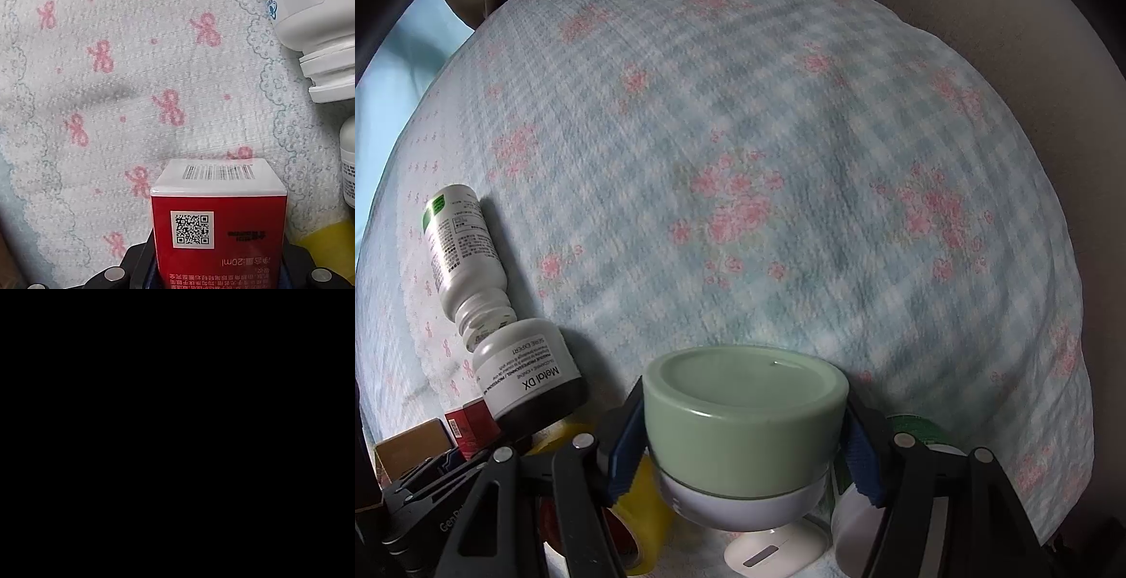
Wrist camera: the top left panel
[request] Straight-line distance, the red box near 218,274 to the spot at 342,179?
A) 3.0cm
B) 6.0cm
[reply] B)
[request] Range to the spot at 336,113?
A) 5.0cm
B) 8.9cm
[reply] B)
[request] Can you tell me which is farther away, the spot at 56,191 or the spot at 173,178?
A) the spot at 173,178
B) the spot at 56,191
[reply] B)
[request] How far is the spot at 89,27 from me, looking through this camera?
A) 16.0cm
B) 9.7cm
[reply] B)
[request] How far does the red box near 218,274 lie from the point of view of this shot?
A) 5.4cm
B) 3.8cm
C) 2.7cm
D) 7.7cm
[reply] D)
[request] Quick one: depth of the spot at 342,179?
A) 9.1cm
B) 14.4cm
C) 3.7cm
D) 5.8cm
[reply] A)
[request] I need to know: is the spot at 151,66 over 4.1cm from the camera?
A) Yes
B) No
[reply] A)
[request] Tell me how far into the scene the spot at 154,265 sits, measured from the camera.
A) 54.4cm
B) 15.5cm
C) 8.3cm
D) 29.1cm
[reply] C)
